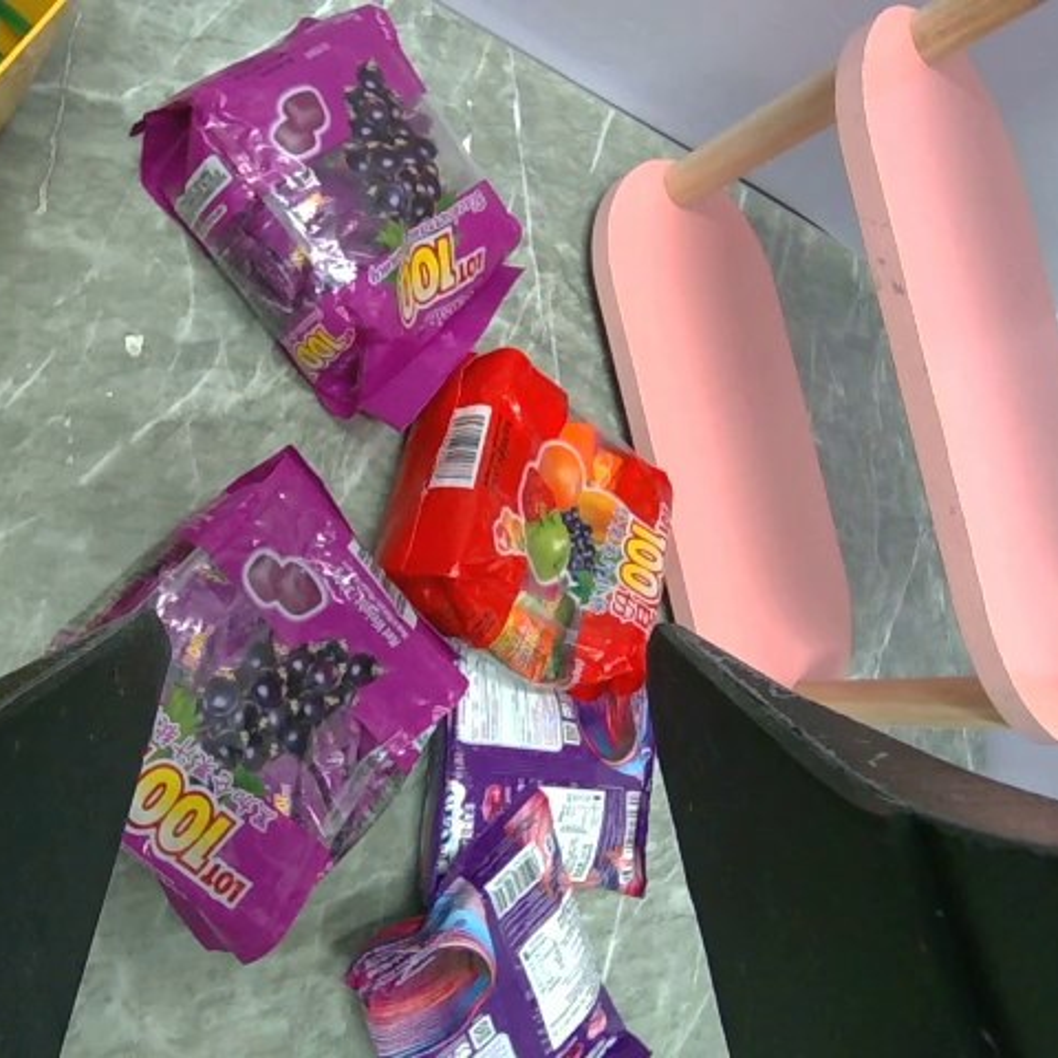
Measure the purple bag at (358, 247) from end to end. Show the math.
Actual span ≈ 16.6 cm
Edge pixels: (241, 62), (443, 381)
Span in the image = √((443 - 241)² + (381 - 62)²) = 378 px
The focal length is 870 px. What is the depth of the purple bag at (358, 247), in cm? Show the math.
Distance = focal length × actual span / span in the image = 870 × 16.6 / 378 = 38.2 cm
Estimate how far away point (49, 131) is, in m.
0.38
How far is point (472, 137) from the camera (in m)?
0.53
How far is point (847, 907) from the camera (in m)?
0.08
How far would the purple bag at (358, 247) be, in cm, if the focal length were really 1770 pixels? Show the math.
Distance = focal length × actual span / span in the image = 1770 × 16.6 / 378 = 77.7 cm
